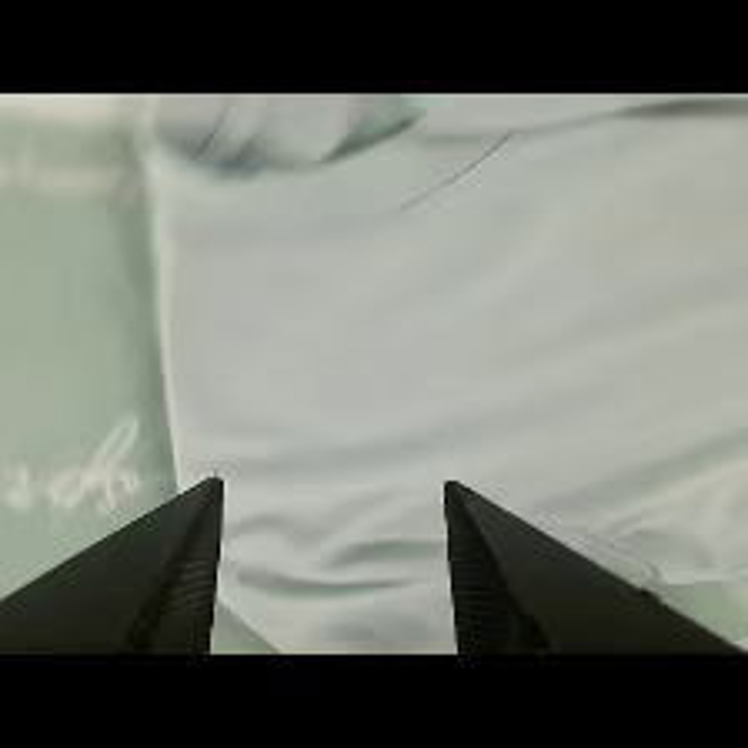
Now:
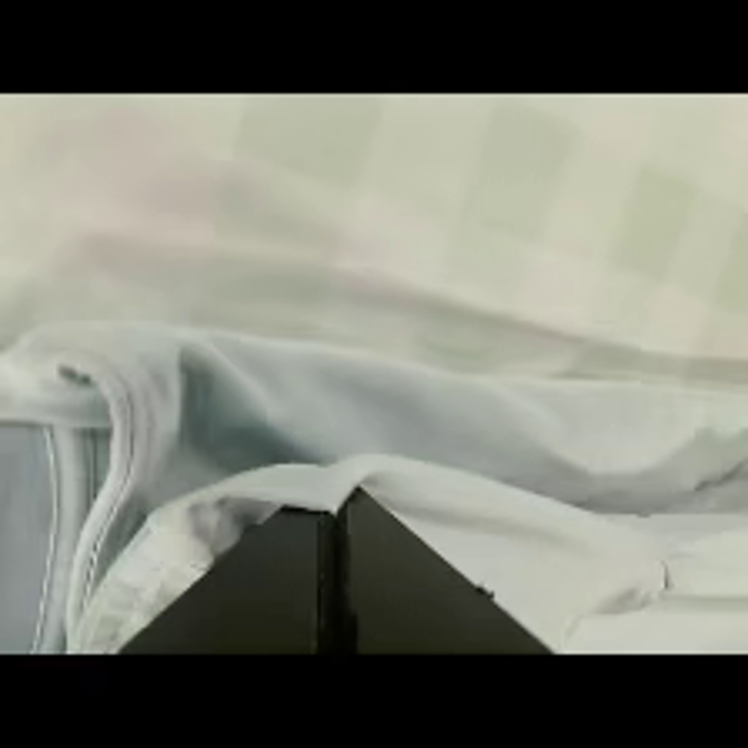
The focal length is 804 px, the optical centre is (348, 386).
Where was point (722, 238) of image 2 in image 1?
out of view
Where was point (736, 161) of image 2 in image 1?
out of view
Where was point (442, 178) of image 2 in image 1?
out of view
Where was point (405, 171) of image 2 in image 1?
out of view
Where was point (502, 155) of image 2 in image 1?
out of view
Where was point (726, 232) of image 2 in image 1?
out of view
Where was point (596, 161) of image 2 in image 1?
out of view
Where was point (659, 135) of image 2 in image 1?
out of view
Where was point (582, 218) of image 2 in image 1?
out of view
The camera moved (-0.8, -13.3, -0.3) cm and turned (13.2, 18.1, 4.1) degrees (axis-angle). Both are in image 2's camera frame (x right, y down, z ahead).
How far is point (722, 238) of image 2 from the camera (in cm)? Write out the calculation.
Match in image 1: out of view, so can't triangulate
Estimated depth ~ 33.2 cm
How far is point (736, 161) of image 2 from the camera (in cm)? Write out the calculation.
Match in image 1: out of view, so can't triangulate
Estimated depth ~ 31.8 cm
